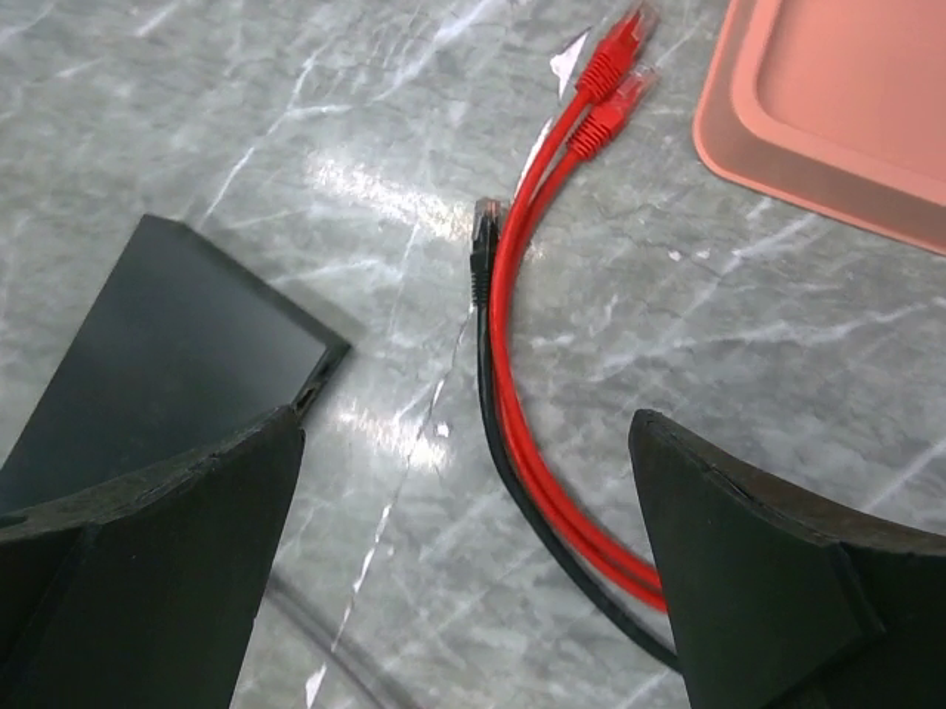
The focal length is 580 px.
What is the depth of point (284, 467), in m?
0.14
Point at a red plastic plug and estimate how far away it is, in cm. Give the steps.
Position in the image: (615, 52)
Edge pixels: (603, 40), (634, 63)
Span in the image = sqrt((634 - 603)^2 + (63 - 40)^2) = 39 px
Physical span ≈ 1.5 cm
Depth = focal length * physical span / span in the image = 580 * 1.5 / 39 = 22.3 cm
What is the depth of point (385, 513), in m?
0.26
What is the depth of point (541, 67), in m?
0.24
